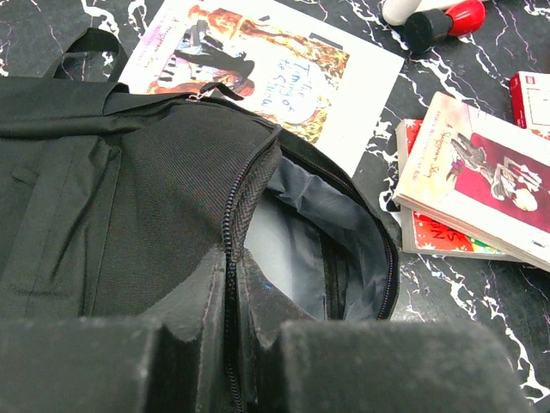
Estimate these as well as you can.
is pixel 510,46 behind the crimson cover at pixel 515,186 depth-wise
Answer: Yes.
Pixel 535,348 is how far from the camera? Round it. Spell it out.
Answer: Thirty-five centimetres.
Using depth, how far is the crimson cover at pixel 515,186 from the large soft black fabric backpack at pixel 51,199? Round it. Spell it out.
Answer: Forty centimetres.
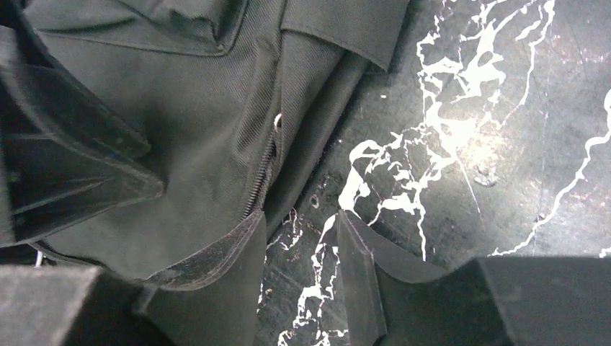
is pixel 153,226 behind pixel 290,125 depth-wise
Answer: Yes.
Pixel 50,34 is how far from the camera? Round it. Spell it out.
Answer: Twenty-four centimetres.
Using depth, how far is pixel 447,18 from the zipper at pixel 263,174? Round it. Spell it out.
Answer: Fourteen centimetres.
